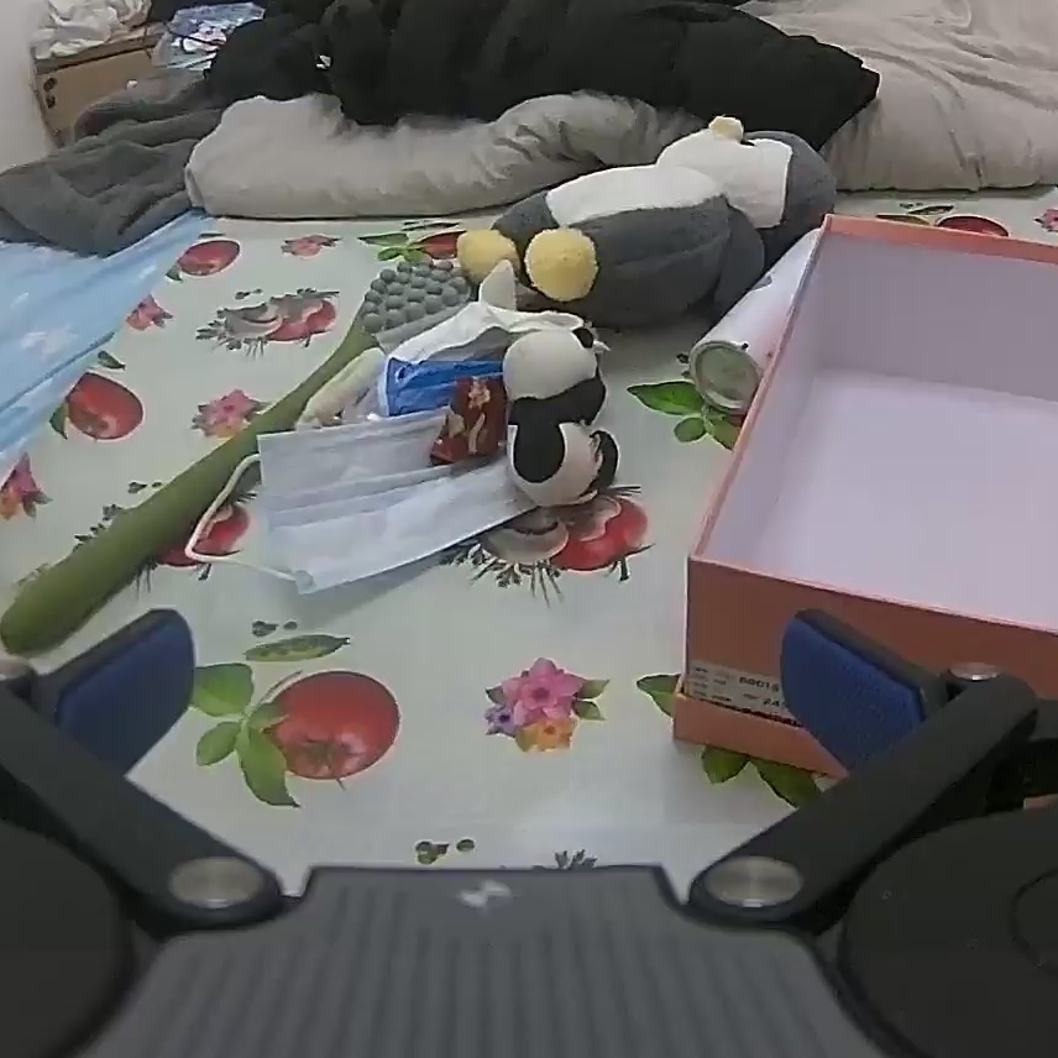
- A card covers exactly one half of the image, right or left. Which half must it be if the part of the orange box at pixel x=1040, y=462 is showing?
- left
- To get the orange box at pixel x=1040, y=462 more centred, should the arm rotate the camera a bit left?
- no
